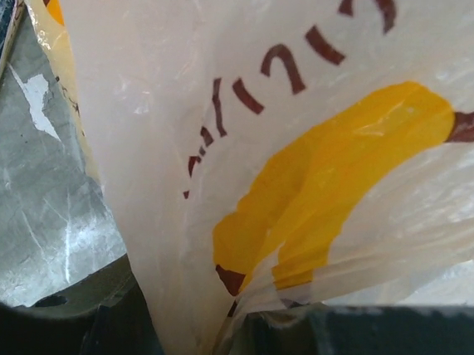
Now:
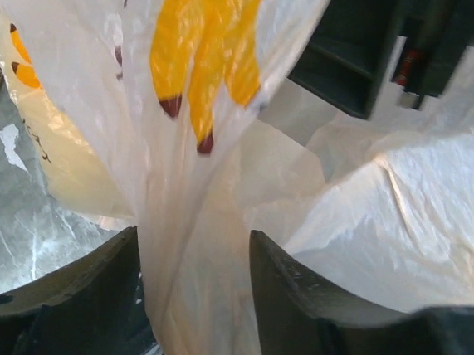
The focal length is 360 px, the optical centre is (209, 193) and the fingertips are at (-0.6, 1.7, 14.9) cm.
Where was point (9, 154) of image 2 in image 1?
[36, 117]
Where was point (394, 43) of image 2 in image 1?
out of view
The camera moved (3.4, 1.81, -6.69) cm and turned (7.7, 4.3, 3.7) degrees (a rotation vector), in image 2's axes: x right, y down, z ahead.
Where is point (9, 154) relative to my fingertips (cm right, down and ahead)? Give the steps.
Match in image 1: (36, 117)
Lens distortion: small
Without the rotation = (36, 117) rotated by (-7.7, -4.3, -3.7) degrees = (2, 177)
Disparity in y = 177 − 154 = 23 px
Pixels from centre = 177 − 193 = -16 px
Depth = (focal length × move down − pixels from centre × move ahead) ÷ disparity = (360 × 1.81 − (-16) × (-6.69)) ÷ 23 = (651.6 − 107.04) ÷ 23 = 544.56 ÷ 23 = 23.7 cm
Right of the camera = (x − centre x) × depth ÷ focal length = (9 − 209) × 23.7 ÷ 360 = -13.2 cm
Down from the camera = (y − centre y) × depth ÷ focal length = (154 − 193) × 23.7 ÷ 360 = -2.6 cm
Offset = (right, down, depth) − fingertips = (-13.2, -2.6, 23.7) − (-0.6, 1.7, 14.9) = (-12.6, -4.3, 8.8) cm
Is that point where the fingertips would close? no
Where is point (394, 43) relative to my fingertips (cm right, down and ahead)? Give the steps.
Match in image 1: out of view, so can't triangulate
Depth ≈ 14.3 cm
Right of the camera ≈ 7.5 cm
Down from the camera ≈ -6.1 cm
Offset = (right, down, depth) − fingertips = (7.5, -6.1, 14.3) − (-0.6, 1.7, 14.9) = (8.1, -7.8, -0.6) cm
Is that point where the fingertips would close? no
